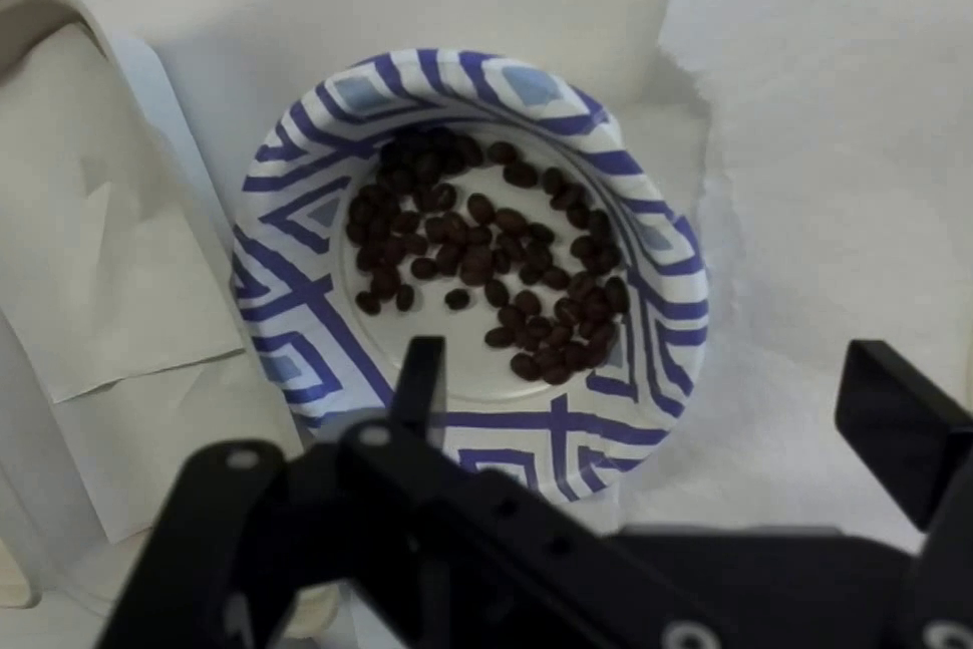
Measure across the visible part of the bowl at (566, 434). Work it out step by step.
Real size: about 14.4 cm
Edge pixels: (242, 191), (707, 333)
Size in pixels = sqrt((707 - 242)^2 + (333 - 191)^2) = 486 px
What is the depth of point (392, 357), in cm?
27.2
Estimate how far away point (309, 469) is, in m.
0.115
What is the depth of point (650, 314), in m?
0.220
